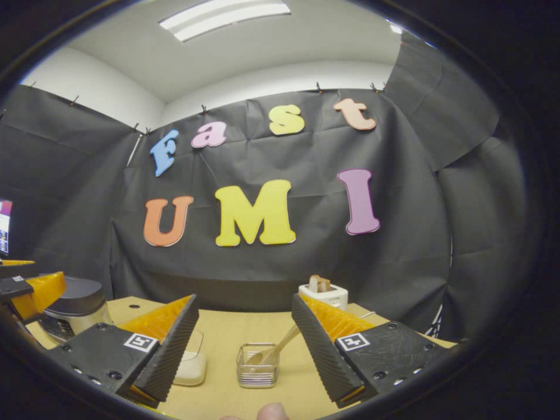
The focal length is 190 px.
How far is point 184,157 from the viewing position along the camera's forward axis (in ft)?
3.39

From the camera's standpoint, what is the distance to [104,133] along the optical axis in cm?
85.7

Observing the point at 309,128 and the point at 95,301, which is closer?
the point at 95,301

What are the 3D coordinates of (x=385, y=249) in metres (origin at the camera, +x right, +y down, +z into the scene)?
(0.450, 0.168, 0.700)

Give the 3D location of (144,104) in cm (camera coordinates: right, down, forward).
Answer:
(-180.8, -186.1, 185.4)

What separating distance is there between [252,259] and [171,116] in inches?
104.87

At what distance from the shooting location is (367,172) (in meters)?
0.78

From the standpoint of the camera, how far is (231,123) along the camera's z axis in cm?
106.2

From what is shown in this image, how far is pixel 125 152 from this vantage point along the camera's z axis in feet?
3.50

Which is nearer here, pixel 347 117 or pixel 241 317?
pixel 241 317

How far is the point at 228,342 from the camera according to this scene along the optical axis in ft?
1.41

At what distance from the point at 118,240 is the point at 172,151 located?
0.75 metres

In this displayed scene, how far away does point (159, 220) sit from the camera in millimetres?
890

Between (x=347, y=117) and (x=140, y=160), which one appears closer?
(x=347, y=117)

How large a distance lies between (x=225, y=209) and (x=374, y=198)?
2.164ft

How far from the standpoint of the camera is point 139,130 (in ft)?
4.01

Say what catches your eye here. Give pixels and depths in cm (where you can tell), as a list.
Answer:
- wooden spoon [279, 345]
- small clear chopstick holder [257, 368]
- rice box [193, 363]: 24.7 cm
- rice cooker [77, 300]

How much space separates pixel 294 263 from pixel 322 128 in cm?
76.7
